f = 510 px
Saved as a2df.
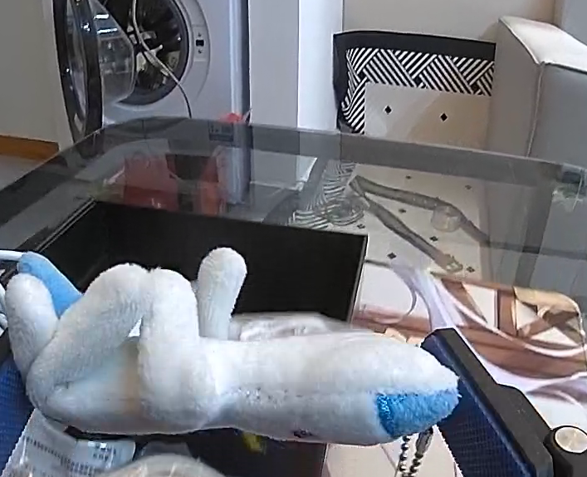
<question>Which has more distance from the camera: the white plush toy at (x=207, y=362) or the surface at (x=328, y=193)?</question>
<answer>The surface at (x=328, y=193).</answer>
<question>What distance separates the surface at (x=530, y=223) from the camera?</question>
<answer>Approximately 481 millimetres.</answer>
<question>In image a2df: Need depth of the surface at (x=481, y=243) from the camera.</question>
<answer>Approximately 450 millimetres.</answer>
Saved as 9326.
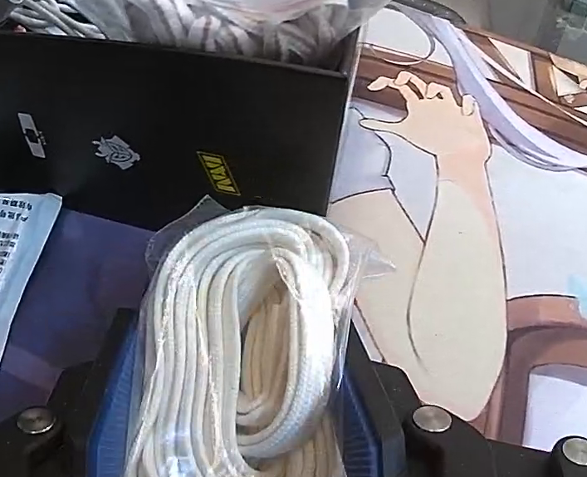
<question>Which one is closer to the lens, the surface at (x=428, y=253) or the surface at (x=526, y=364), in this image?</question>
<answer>The surface at (x=526, y=364).</answer>
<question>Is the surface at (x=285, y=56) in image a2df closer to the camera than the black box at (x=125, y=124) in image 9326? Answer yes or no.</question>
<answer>No.</answer>
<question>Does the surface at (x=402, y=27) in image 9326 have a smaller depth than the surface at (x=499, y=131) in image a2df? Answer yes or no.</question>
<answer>Yes.</answer>
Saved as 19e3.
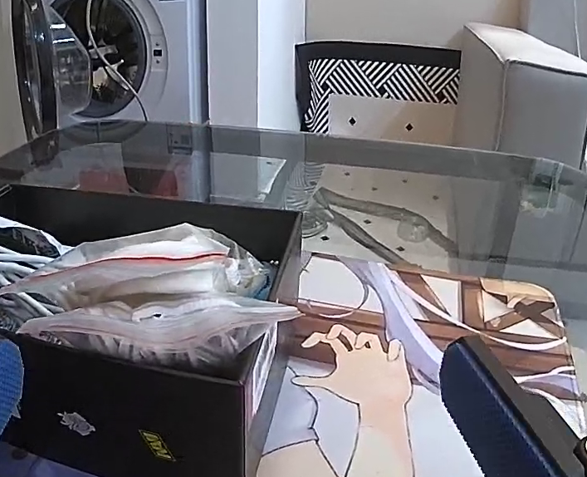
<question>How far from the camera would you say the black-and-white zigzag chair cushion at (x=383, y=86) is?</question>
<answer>Approximately 1575 millimetres.</answer>
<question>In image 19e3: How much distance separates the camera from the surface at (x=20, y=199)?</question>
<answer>Approximately 263 millimetres.</answer>
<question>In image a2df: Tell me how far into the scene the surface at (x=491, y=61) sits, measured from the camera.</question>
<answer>Approximately 1472 millimetres.</answer>
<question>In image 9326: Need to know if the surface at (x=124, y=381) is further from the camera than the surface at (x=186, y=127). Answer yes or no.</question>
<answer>No.</answer>
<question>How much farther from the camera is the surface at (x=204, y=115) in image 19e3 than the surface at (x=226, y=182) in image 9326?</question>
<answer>1090 millimetres.</answer>
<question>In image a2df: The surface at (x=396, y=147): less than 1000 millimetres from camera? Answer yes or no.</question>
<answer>Yes.</answer>
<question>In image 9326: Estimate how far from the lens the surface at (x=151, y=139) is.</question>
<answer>Approximately 135 millimetres.</answer>
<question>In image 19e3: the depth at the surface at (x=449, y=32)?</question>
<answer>Approximately 1456 millimetres.</answer>
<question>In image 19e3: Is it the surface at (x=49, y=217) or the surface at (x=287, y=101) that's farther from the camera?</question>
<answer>The surface at (x=287, y=101).</answer>
